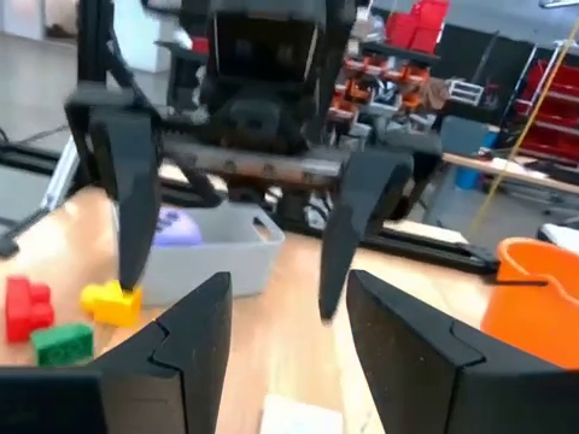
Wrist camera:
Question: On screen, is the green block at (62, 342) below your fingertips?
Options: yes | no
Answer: yes

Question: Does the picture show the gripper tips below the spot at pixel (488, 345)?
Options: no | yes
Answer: no

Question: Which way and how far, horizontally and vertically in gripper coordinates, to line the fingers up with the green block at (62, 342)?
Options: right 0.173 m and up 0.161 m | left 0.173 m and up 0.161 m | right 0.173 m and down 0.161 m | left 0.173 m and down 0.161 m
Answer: left 0.173 m and down 0.161 m

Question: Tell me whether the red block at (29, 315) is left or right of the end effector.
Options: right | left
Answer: left

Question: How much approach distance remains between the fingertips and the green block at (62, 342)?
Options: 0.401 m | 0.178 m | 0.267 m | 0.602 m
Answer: 0.178 m

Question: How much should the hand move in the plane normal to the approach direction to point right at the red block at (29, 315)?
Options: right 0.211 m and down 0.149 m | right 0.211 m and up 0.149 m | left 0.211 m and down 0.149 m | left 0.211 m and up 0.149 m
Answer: left 0.211 m and down 0.149 m

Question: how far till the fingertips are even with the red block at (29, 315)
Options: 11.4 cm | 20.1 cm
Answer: 20.1 cm

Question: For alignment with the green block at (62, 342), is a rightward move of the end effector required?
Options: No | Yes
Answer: No

